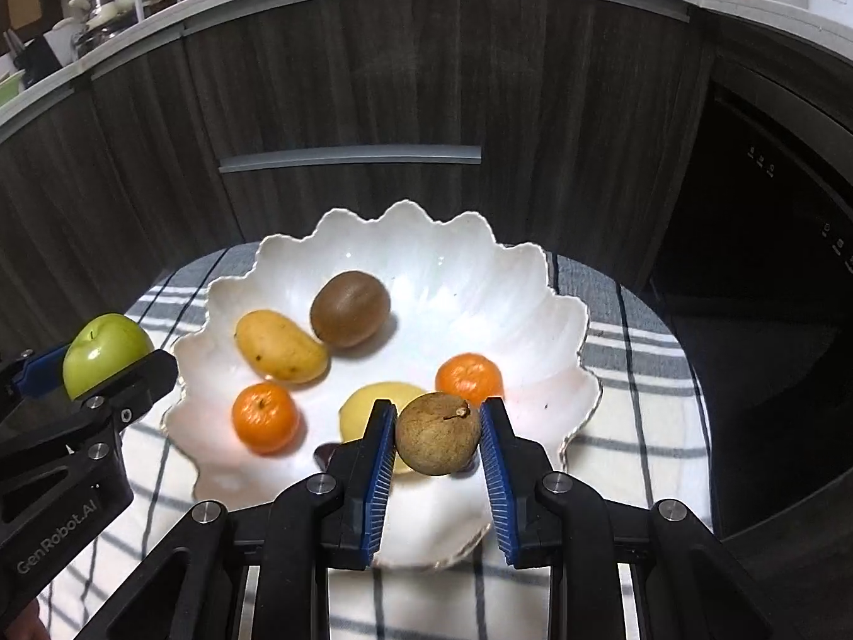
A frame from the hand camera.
In this image, which is closer: the scalloped white bowl or the small brown round fruit? Answer: the small brown round fruit
Determine the physical width of the kiwi. Answer: 6.3 centimetres
Could you estimate how far the yellow mango is from the camera? Answer: 26.4 centimetres
